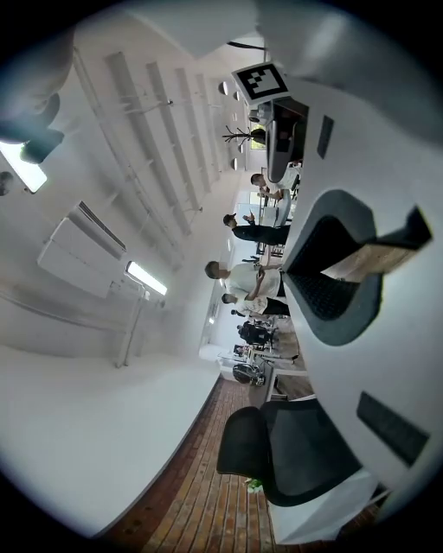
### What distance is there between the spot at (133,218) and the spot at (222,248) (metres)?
2.69 m.

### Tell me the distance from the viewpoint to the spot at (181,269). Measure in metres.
3.96 m.

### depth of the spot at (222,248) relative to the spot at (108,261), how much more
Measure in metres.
2.93 m.

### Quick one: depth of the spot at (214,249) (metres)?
4.16 m.

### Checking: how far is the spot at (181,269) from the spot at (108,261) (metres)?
2.72 m.

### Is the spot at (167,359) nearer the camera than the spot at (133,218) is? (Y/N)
N.

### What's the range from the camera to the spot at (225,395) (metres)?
1.72 m.

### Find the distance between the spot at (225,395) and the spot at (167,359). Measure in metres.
1.48 m.

